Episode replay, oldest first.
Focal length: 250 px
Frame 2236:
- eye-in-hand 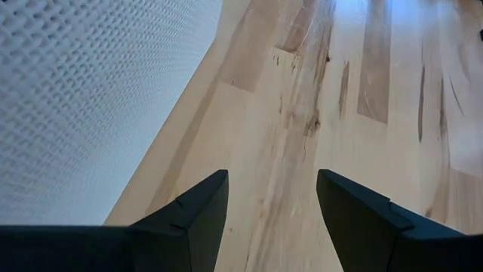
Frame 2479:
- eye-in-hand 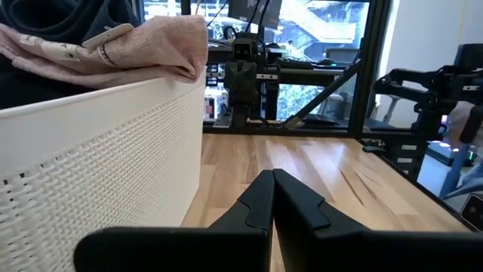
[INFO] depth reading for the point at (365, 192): 46.9cm
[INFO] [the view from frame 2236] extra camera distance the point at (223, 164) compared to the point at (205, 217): 18.8cm
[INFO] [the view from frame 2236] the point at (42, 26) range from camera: 9.6cm
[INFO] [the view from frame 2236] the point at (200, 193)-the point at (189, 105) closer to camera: the point at (200, 193)
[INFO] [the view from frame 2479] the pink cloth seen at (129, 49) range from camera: 17.3cm
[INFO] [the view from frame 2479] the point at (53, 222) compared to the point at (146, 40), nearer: the point at (53, 222)
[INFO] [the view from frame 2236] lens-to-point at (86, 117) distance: 14.0cm
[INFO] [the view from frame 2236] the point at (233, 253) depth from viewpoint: 22.6cm
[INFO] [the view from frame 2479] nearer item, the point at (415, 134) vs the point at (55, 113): the point at (55, 113)
